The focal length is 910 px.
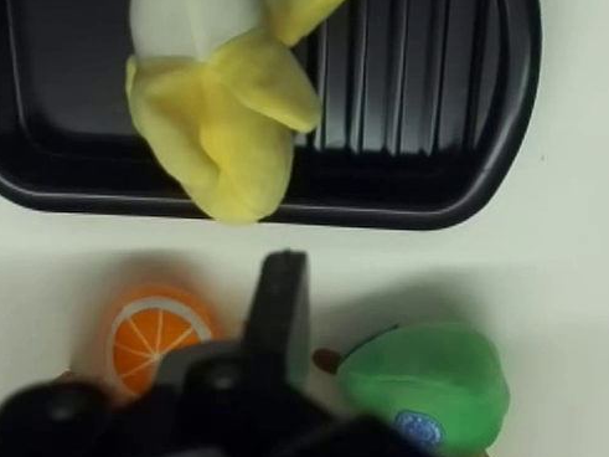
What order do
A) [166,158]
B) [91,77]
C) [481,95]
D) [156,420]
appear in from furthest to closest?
[91,77]
[481,95]
[166,158]
[156,420]

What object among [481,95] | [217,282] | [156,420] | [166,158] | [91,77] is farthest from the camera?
[217,282]

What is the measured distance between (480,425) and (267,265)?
29.5cm

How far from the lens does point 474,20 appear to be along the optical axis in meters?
0.39

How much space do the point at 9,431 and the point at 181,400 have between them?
20 mm

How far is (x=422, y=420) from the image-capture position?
0.42 m

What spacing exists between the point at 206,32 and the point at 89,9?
85mm

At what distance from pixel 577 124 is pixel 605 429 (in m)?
0.18

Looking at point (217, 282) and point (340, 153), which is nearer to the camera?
point (340, 153)

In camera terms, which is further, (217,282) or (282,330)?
(217,282)

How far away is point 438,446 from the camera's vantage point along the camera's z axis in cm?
42.5

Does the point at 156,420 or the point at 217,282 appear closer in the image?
the point at 156,420

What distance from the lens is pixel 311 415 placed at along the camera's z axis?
10.9cm

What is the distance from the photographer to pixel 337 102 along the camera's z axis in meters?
0.42

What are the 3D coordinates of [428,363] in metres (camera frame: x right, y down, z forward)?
(0.057, 0.062, 0.420)

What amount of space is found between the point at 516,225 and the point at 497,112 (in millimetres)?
78

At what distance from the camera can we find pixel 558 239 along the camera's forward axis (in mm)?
439

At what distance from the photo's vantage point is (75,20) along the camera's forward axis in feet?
1.36

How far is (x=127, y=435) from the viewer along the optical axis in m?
0.11

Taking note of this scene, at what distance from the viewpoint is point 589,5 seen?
15.32 inches

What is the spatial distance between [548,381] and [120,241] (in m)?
0.23

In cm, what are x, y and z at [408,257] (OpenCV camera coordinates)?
(5.2, 1.4, 45.0)

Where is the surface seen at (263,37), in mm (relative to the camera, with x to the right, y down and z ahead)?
(-16, -76, 360)
